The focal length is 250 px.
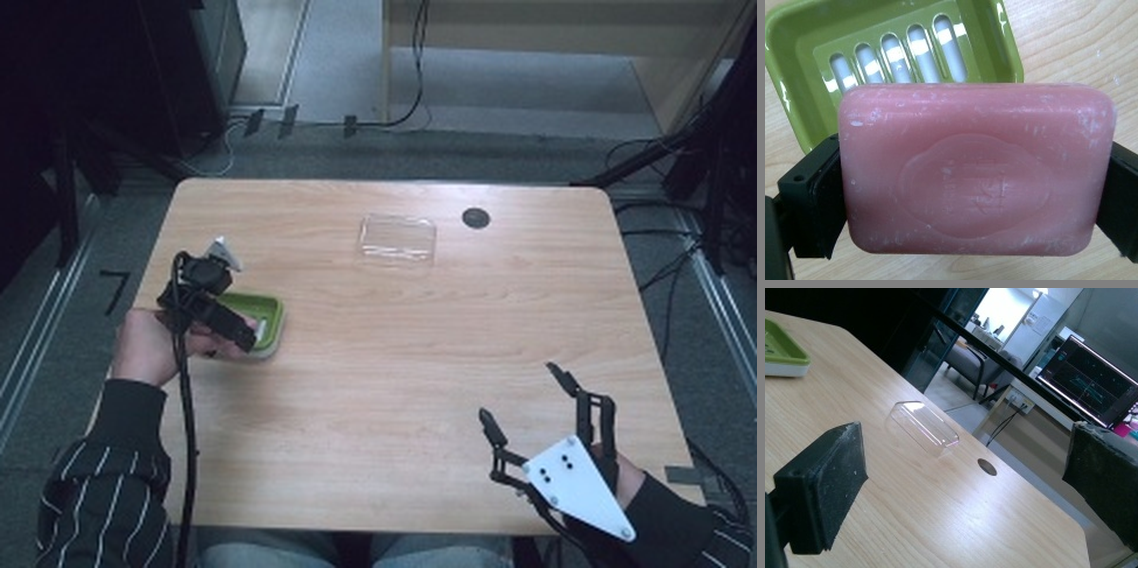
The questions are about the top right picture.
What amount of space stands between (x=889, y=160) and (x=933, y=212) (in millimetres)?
20

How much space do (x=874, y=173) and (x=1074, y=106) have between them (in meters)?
0.054

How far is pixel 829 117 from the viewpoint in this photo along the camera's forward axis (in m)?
0.149

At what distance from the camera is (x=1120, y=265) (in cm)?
19.9

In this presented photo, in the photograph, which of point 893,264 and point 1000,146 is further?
point 893,264

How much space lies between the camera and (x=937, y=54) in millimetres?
159

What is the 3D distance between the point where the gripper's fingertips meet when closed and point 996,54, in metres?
0.067

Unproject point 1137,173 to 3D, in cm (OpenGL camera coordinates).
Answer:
(4.8, -0.9, -6.8)

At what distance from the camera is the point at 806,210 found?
0.204 ft

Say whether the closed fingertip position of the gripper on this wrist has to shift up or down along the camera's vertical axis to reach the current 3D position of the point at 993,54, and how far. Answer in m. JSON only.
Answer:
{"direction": "up", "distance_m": 0.053}

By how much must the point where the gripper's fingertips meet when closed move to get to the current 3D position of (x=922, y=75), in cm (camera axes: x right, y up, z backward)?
(-2.2, 4.3, -4.7)

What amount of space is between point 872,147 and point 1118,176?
0.223 ft

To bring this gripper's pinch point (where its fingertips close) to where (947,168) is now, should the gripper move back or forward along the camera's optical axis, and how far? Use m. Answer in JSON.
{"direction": "back", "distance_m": 0.045}

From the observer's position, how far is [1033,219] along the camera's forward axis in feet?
0.240

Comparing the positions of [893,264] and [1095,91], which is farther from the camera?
[893,264]

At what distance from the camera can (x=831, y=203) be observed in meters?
0.071

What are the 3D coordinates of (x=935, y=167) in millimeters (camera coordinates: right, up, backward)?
(-4, -7, -67)

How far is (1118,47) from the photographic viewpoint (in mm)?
177

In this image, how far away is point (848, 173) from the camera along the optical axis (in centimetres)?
6.9

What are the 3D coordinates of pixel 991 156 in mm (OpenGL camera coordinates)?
(10, -4, -66)

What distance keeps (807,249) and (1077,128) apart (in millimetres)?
79

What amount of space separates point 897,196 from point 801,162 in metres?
0.030

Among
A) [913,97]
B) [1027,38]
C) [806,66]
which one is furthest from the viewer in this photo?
[1027,38]

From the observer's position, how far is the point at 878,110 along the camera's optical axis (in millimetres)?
62

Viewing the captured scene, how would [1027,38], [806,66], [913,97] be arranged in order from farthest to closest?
1. [1027,38]
2. [806,66]
3. [913,97]

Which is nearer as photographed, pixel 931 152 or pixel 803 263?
pixel 931 152
